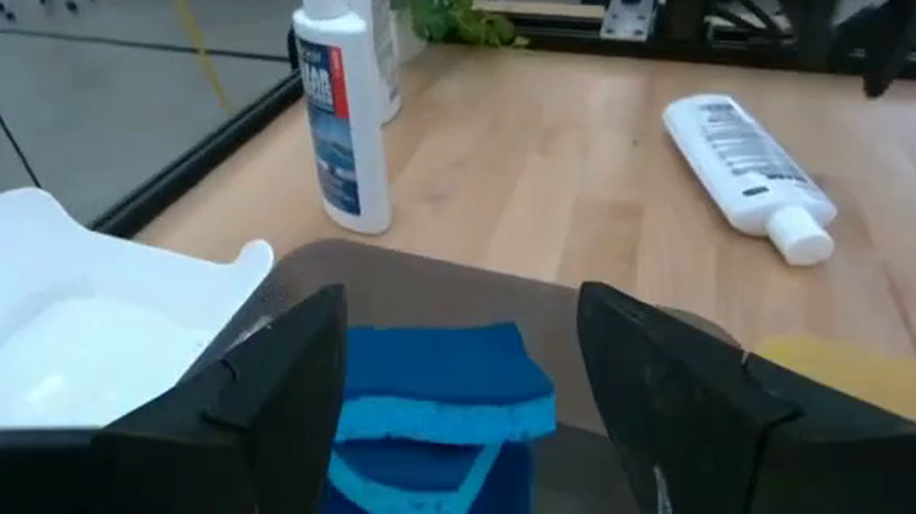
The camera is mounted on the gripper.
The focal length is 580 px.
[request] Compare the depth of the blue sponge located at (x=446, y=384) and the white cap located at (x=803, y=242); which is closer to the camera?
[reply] the blue sponge
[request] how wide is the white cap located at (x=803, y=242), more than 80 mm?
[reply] no
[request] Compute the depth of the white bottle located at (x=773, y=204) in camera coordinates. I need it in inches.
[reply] 14.2 in
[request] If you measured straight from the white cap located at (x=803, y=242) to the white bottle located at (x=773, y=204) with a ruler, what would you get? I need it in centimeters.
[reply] 3.1 cm
